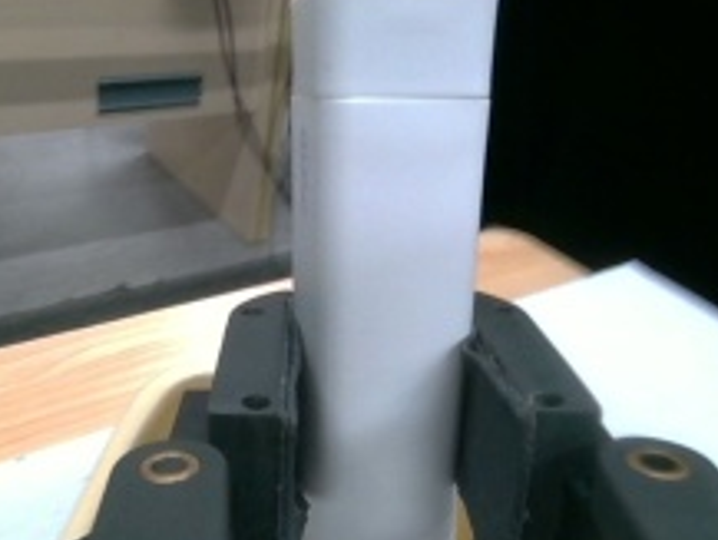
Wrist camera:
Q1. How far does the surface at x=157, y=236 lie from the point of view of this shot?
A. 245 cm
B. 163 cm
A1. B.

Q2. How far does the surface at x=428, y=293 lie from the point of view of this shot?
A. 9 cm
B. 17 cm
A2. A.

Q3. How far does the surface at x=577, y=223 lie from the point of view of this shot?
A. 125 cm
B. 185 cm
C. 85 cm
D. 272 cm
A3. A.

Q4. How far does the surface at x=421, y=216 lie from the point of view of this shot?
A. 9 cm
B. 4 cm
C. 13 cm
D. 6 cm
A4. A.

